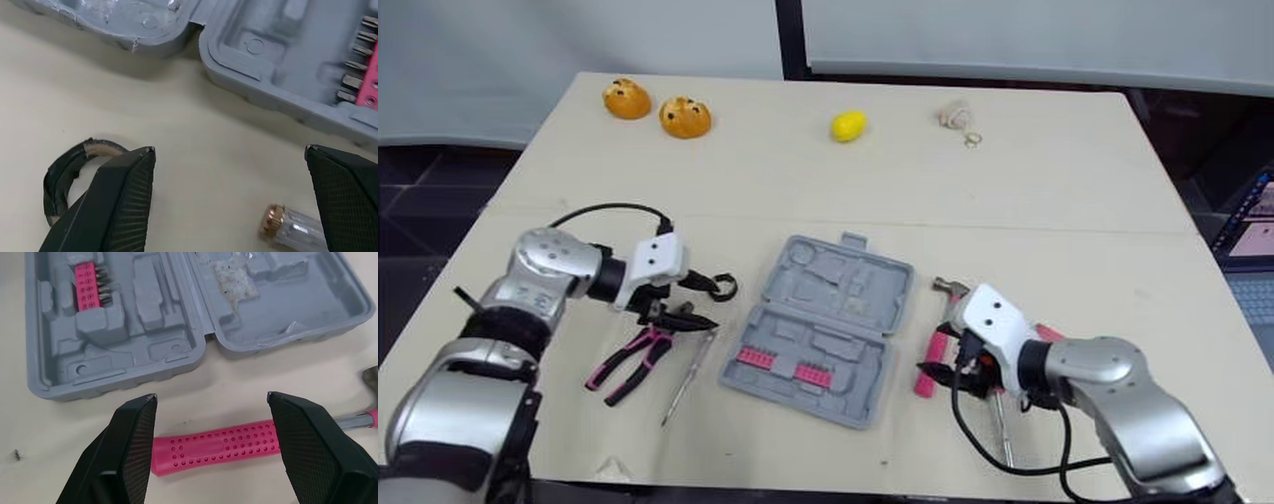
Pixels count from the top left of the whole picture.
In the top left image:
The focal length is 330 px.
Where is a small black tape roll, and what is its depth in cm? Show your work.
Pixel: (65, 174)
Opposite edges: (43, 203), (107, 140)
Apparent size = √((107 − 43)² + (203 − 140)²) = 90 px
Real size ≈ 3.6 cm
Distance = focal length × real size ÷ apparent size = 330 × 3.6 ÷ 90 = 13.2 cm
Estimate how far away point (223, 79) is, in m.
0.136
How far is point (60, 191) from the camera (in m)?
0.134
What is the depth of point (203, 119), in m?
0.151
